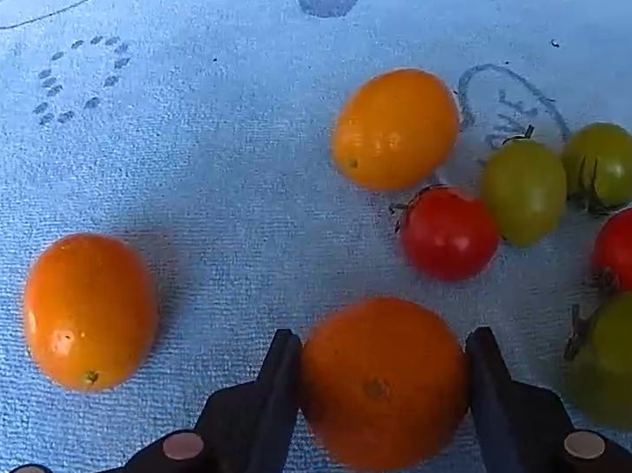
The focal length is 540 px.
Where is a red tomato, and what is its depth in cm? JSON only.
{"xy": [449, 238], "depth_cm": 14.5}
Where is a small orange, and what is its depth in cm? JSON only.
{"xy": [396, 128], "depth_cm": 16.1}
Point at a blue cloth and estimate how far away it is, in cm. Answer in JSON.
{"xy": [149, 80], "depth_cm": 21.3}
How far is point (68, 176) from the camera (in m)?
0.18
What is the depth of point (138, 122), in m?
0.20
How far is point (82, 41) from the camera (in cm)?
24.0
